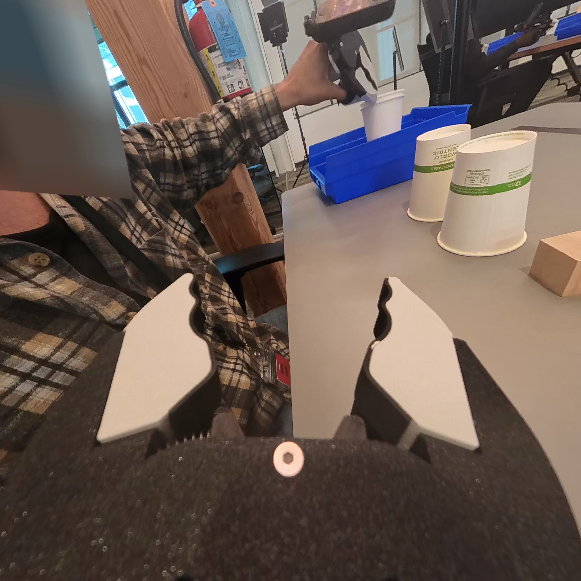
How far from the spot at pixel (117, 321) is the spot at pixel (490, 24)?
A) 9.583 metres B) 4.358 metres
B
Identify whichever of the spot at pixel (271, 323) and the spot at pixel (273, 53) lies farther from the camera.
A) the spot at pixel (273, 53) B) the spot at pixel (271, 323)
A
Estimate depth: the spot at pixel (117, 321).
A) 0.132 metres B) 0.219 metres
B
